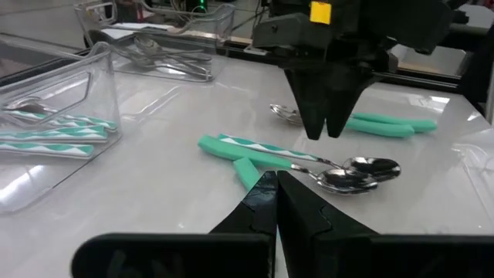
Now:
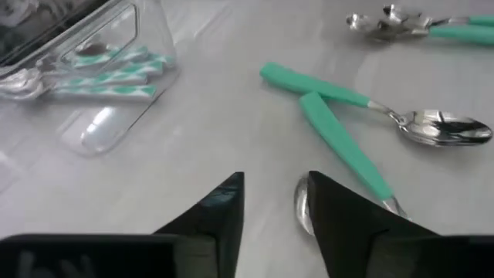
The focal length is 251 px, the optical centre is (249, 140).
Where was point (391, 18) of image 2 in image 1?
hidden
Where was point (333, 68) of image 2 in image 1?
[260, 142]
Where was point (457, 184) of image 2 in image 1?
hidden
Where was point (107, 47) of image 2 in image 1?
[45, 108]
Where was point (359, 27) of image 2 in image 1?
[280, 113]
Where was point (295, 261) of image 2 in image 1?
out of view
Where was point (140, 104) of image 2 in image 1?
[73, 162]
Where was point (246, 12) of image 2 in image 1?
[190, 94]
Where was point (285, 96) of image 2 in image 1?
[220, 162]
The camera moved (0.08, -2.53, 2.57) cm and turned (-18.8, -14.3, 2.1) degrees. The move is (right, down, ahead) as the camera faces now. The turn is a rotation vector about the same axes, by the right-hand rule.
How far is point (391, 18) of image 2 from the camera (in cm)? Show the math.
In image 1: hidden, so can't triangulate
Depth ≈ 27.0 cm
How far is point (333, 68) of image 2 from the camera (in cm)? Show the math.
In image 1: (260, 142)
Lens distortion: small
Without the rotation = (260, 142) rotated by (18.8, 14.3, -2.1) degrees = (326, 53)
Shift in y = 53 − 68 = -15 px
Pixels from centre = 53 − 140 = -87 px
Depth = (focal length × move down − pixels from centre × move ahead) / shift = (251 × (-2.53) − (-87) × 2.57) / (-15) = (-635.03 − (-223.59)) / (-15) = -411.44 / (-15) = 27.4 cm
